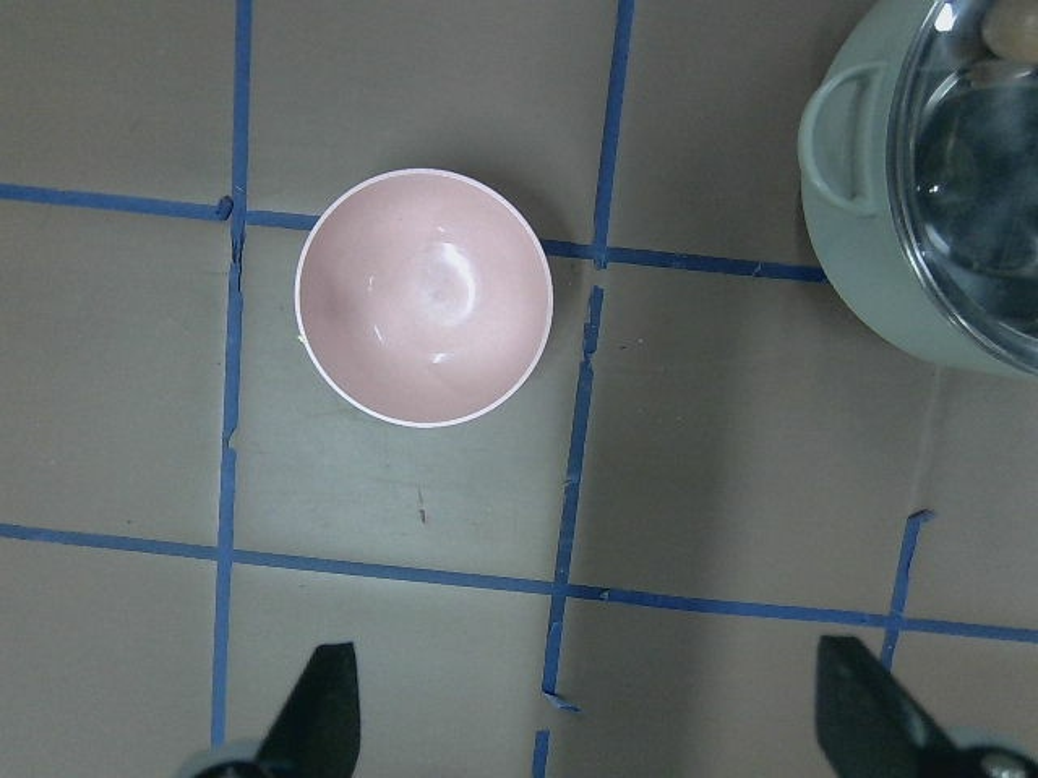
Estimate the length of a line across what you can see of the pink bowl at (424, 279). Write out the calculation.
Actual span ≈ 15.1 cm
Edges: (424, 169), (424, 427)
Span in pixels = 427 − 169 = 258 px
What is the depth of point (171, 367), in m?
0.51
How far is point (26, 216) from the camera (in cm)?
49.5
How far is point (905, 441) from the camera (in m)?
0.51
